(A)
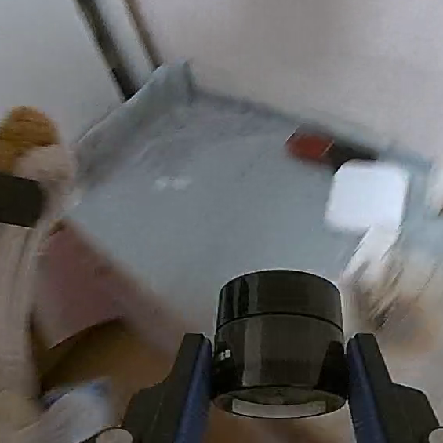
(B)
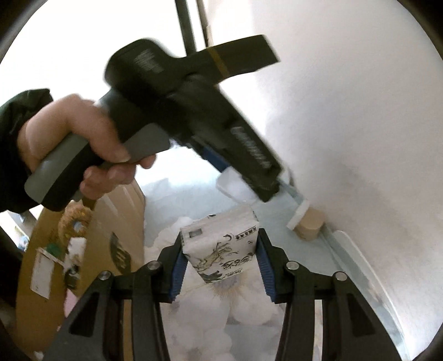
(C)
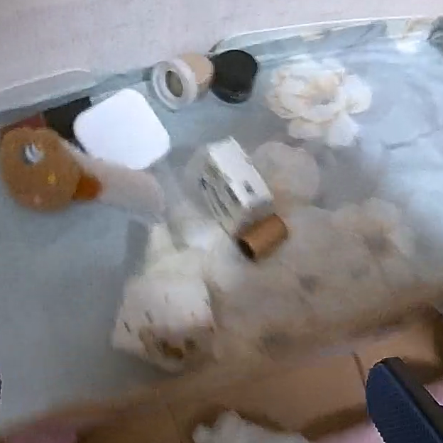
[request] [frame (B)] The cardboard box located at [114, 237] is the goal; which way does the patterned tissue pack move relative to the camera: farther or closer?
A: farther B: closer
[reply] A
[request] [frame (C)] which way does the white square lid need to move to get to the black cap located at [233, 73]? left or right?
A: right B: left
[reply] A
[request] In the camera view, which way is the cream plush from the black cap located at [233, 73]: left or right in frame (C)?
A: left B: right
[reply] A
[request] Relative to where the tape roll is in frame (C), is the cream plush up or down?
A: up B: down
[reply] B
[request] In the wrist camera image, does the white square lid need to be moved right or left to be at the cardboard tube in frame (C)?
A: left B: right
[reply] B
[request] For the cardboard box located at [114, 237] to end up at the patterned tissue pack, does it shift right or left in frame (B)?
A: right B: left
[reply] A
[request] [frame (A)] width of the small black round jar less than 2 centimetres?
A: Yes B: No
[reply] B
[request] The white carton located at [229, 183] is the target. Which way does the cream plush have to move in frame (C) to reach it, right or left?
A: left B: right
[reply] B
